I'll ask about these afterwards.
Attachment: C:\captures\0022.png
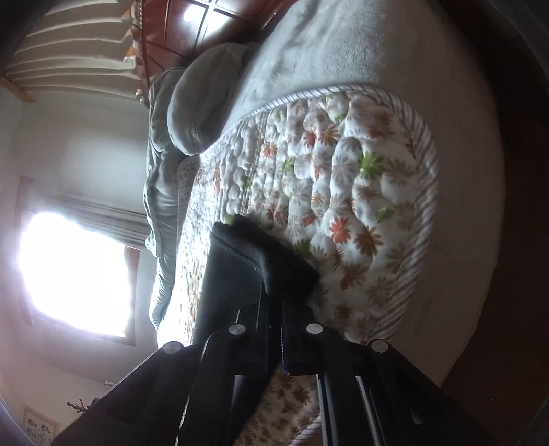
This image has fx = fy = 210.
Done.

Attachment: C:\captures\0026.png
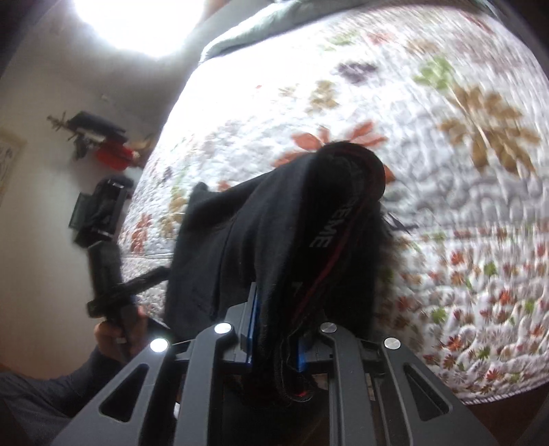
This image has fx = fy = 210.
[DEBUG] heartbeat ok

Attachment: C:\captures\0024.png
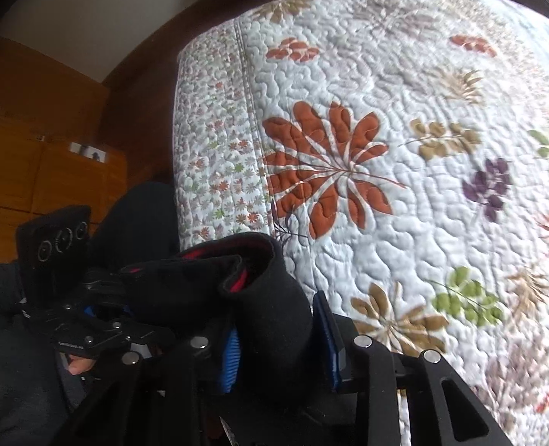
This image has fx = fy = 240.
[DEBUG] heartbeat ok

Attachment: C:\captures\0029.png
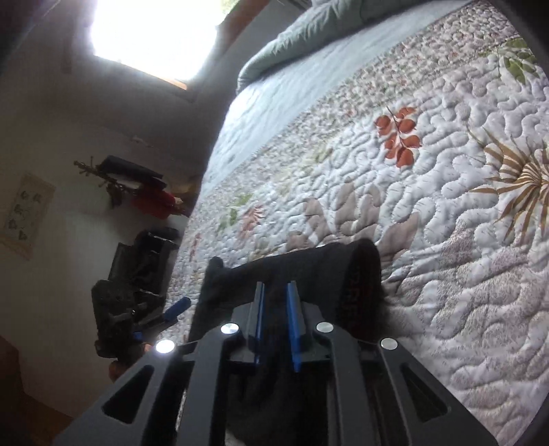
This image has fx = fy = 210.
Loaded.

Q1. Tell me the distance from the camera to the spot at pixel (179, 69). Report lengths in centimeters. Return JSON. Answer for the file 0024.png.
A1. {"value_cm": 40.7}

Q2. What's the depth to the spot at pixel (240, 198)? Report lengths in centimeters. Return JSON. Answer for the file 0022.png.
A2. {"value_cm": 22.4}

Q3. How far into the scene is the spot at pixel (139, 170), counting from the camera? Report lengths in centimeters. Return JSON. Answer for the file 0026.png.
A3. {"value_cm": 210.4}

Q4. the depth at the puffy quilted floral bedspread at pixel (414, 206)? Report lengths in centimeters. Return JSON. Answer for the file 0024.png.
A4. {"value_cm": 21.4}

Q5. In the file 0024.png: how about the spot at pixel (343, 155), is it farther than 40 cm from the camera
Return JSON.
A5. {"value": false}

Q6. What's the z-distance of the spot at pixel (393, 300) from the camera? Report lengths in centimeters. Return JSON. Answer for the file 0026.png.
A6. {"value_cm": 14.3}

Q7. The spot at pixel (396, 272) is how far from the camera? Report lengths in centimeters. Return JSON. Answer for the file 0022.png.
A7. {"value_cm": 8.4}

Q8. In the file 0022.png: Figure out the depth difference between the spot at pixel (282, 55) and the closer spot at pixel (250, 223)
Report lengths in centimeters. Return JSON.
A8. {"value_cm": 4.3}

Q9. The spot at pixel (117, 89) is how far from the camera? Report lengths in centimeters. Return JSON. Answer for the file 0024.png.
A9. {"value_cm": 170.0}

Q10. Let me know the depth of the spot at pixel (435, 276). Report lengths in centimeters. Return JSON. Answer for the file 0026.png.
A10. {"value_cm": 12.7}

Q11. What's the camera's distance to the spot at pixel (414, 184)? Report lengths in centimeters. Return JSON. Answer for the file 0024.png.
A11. {"value_cm": 21.5}

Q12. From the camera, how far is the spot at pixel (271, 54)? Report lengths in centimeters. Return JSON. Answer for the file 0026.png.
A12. {"value_cm": 49.5}

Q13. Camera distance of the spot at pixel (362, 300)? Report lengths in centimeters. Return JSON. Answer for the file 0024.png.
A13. {"value_cm": 22.1}

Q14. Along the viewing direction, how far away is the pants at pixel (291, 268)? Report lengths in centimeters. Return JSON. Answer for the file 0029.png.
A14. {"value_cm": 15.5}

